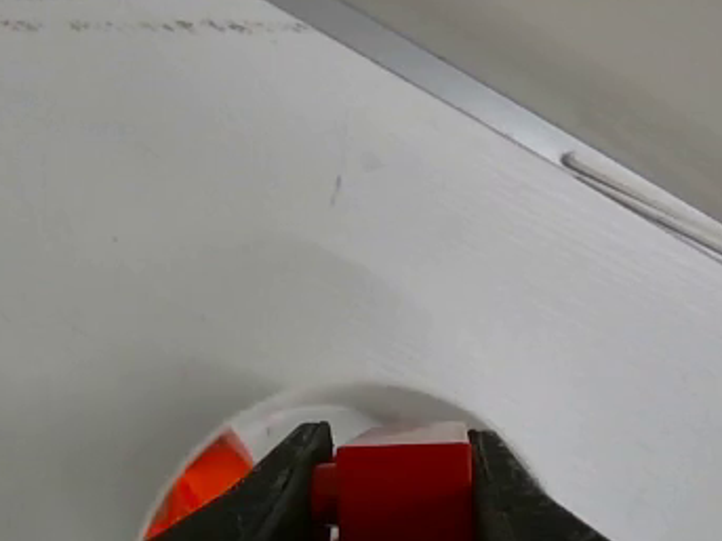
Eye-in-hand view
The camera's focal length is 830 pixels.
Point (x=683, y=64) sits 16.1 in from the camera.
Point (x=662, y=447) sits 15.5 in from the camera.
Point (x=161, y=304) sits 14.0 in from the camera.
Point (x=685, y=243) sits 16.8 in from the camera.
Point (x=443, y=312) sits 15.1 in from the camera.
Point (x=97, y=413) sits 13.3 in from the camera.
